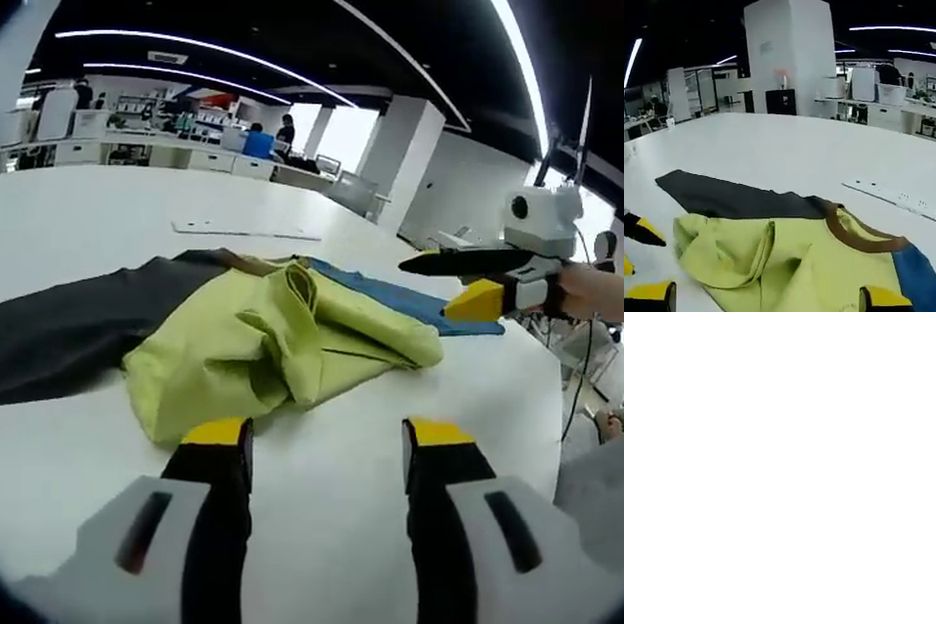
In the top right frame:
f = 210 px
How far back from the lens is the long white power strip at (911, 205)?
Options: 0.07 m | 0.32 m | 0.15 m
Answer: 0.32 m
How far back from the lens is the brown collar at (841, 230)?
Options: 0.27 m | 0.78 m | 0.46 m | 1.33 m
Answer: 0.27 m
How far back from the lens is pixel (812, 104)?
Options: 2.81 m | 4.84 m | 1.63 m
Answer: 2.81 m
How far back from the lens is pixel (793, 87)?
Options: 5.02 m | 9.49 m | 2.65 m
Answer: 2.65 m
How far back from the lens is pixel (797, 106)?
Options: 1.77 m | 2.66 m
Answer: 2.66 m
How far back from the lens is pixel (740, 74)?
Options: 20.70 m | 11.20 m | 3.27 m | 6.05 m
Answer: 3.27 m
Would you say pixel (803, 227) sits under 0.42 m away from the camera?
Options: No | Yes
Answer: Yes
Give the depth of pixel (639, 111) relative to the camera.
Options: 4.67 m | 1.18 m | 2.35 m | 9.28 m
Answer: 4.67 m
